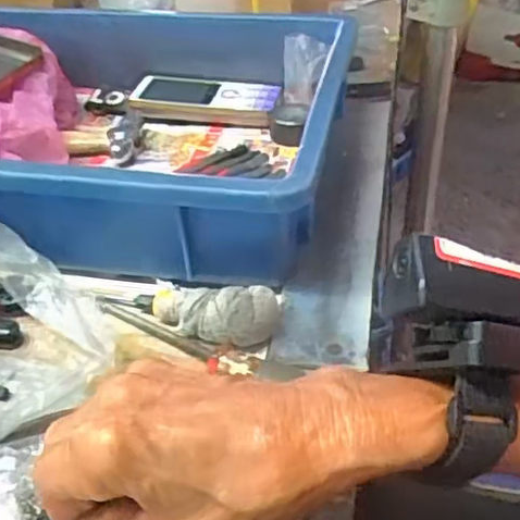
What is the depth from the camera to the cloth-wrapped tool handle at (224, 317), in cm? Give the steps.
Edge pixels: (152, 313), (282, 312)
Actual size across the view ≈ 6.8 cm
Apparent size = sqrt((282 - 152)^2 + (313 - 312)^2) = 130 px
Focal length ≈ 700 px
Distance = focal length * actual size / apparent size = 700 * 6.8 / 130 = 36.6 cm
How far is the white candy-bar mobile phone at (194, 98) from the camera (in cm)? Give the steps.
Edge pixels: (129, 95), (275, 107)
Actual size across the view ≈ 12.3 cm
Apparent size = sqrt((275 - 129)^2 + (107 - 95)^2) = 146 px
Distance = focal length * actual size / apparent size = 700 * 12.3 / 146 = 59.0 cm
